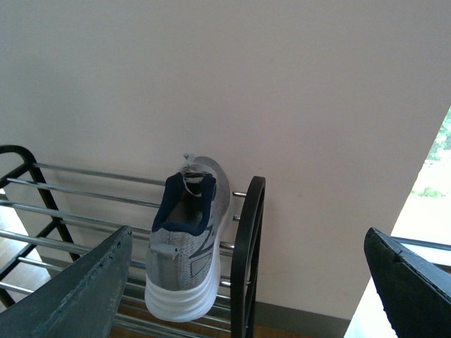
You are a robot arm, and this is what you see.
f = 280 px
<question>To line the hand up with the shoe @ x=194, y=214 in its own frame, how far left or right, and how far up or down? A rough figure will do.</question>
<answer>You'd move 5 centimetres left and 15 centimetres down.</answer>
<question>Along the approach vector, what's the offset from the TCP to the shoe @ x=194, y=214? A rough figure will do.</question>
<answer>20 centimetres or so.</answer>
